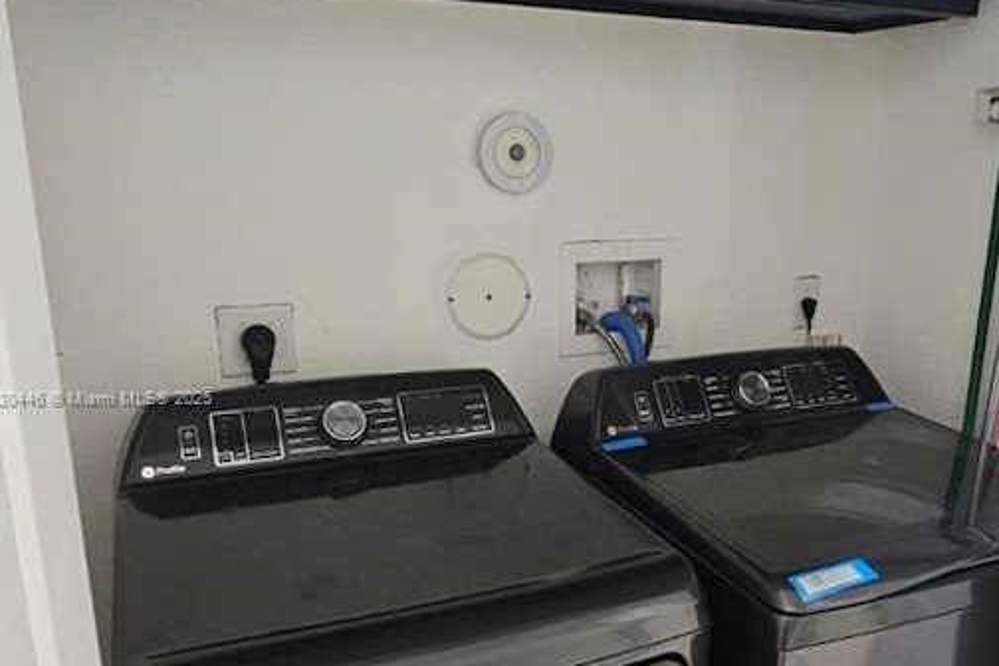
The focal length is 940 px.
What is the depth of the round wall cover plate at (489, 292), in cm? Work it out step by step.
Endpoints: (488, 253), (488, 342)
Physical size ≈ 15.6 cm
Size in the image = 342 − 253 = 89 px
Distance = focal length × physical size / size in the image = 940 × 15.6 / 89 = 164.8 cm
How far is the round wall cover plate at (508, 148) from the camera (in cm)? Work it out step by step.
Endpoints: (512, 112), (512, 194)
Physical size ≈ 14.2 cm
Size in the image = 194 − 112 = 82 px
Distance = focal length × physical size / size in the image = 940 × 14.2 / 82 = 162.8 cm
